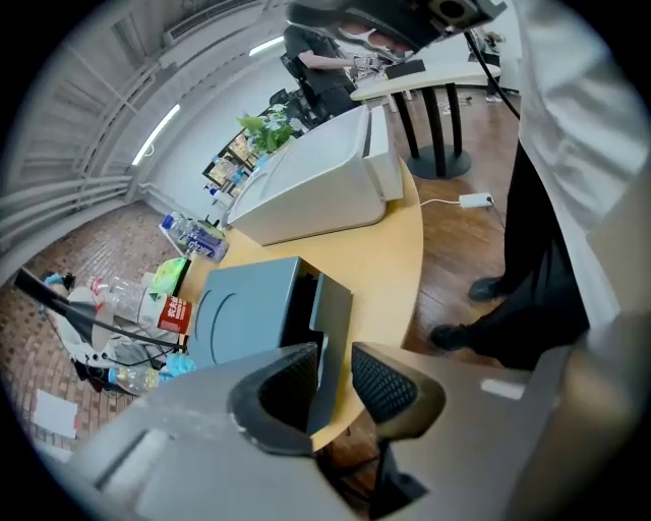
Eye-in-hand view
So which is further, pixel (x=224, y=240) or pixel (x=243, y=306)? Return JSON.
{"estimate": "pixel (x=224, y=240)"}
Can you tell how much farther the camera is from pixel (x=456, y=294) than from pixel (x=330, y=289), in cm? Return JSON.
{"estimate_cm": 53.6}
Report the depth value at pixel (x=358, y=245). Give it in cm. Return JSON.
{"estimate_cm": 17.0}
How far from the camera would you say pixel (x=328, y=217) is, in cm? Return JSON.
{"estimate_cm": 18.1}
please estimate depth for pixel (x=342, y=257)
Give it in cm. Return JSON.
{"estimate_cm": 17.6}
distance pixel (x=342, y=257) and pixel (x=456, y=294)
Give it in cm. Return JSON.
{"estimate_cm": 82.8}
